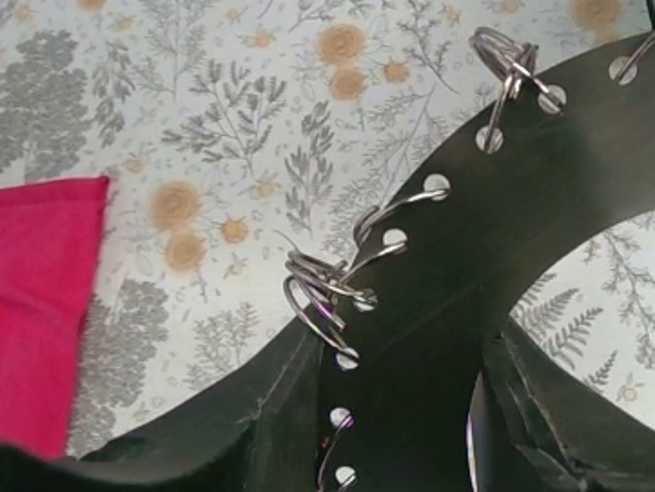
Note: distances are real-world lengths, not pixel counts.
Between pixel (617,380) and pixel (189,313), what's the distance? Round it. Straight line: 0.29 m.
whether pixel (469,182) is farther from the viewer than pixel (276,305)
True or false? False
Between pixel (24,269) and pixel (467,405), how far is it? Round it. Somewhere around 0.48 m.
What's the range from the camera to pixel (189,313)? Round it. The depth is 0.51 m.
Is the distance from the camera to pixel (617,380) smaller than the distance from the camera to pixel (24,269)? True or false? True
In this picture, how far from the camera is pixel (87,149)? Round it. About 0.59 m from the camera.
